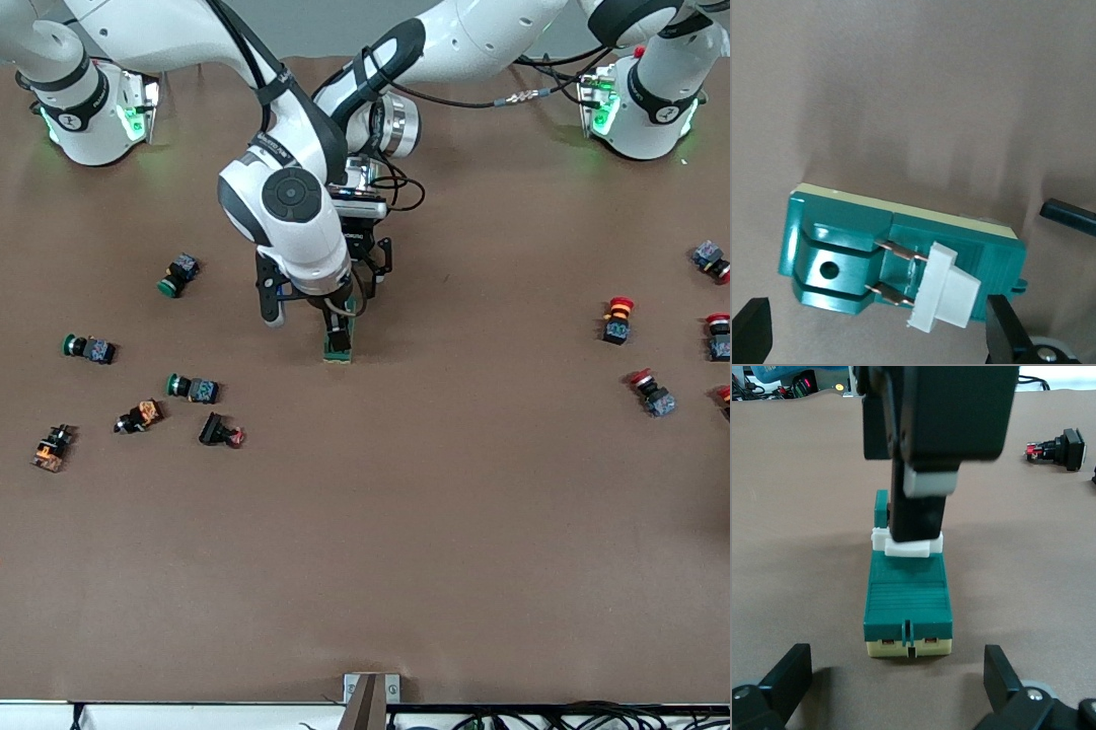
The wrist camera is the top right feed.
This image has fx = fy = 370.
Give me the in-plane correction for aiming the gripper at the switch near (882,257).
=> right by 0.001 meters, then up by 0.018 meters
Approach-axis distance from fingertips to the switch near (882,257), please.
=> 0.006 meters
